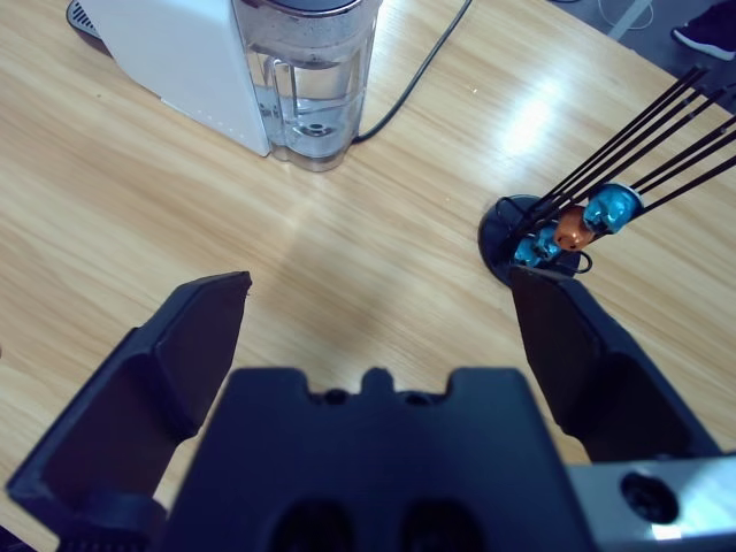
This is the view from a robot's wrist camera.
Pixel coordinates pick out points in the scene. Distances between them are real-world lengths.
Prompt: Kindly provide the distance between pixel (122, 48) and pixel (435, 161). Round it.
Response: About 31 cm apart.

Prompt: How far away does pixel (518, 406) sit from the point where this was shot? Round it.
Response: 5 cm or so.

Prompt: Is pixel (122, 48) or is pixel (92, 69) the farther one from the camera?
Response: Pixel (92, 69) is the more distant one.

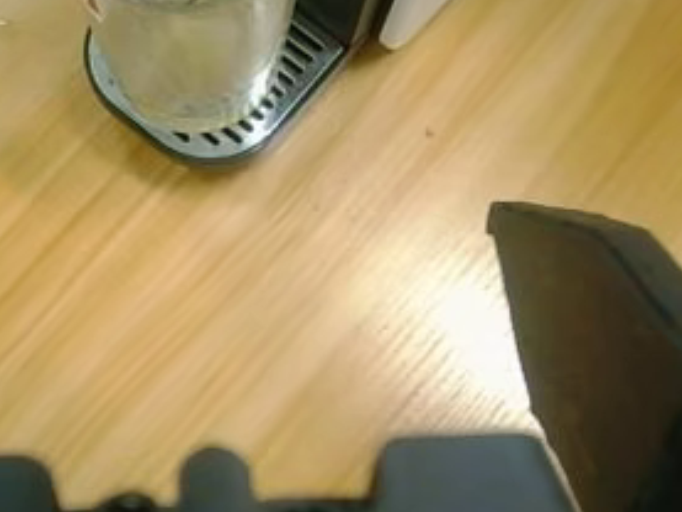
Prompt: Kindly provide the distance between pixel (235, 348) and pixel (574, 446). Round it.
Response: About 19 cm apart.

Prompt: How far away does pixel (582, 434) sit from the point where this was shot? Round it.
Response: 10 cm or so.

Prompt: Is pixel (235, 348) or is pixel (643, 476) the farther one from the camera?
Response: Pixel (235, 348) is the more distant one.

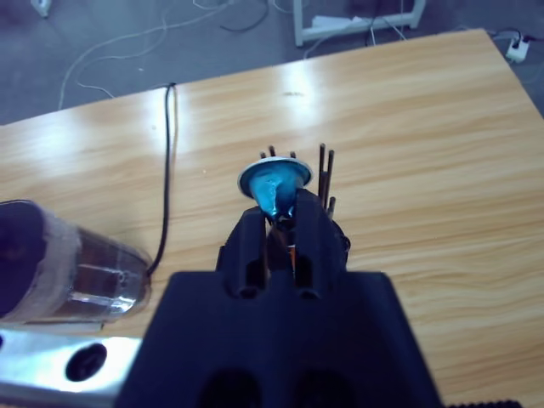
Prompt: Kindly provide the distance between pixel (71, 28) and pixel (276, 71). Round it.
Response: About 253 cm apart.

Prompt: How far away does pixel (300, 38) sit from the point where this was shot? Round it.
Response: 152 cm or so.

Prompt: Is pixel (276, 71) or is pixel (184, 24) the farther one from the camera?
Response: Pixel (184, 24) is the more distant one.

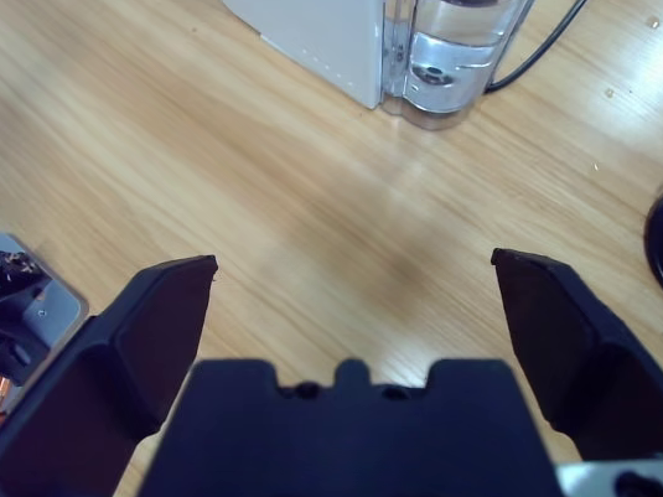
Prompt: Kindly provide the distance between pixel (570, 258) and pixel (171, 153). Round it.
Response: About 34 cm apart.

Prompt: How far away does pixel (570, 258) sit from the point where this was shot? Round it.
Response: 27 cm or so.

